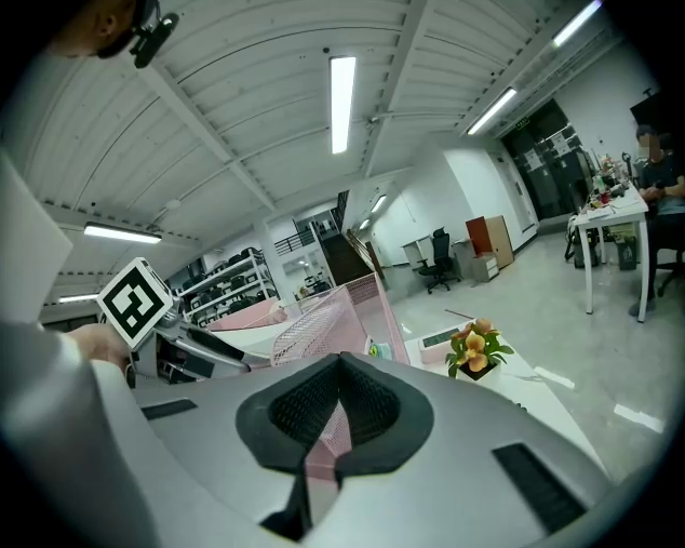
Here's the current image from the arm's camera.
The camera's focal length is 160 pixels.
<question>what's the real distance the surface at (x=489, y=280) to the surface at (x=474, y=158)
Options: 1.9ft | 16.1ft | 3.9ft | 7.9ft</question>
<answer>7.9ft</answer>
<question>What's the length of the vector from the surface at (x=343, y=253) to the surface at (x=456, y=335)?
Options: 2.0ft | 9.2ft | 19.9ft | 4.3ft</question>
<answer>19.9ft</answer>
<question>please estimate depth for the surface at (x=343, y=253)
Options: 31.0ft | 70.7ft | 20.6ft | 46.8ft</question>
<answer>20.6ft</answer>
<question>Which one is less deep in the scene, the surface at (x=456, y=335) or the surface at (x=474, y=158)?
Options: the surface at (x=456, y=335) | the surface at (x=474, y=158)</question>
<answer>the surface at (x=456, y=335)</answer>
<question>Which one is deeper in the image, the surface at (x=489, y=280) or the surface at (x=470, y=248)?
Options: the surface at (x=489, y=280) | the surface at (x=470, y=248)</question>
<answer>the surface at (x=470, y=248)</answer>
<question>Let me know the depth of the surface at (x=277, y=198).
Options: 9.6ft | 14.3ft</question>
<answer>9.6ft</answer>
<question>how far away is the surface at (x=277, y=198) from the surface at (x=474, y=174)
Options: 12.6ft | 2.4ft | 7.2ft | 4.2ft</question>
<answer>12.6ft</answer>
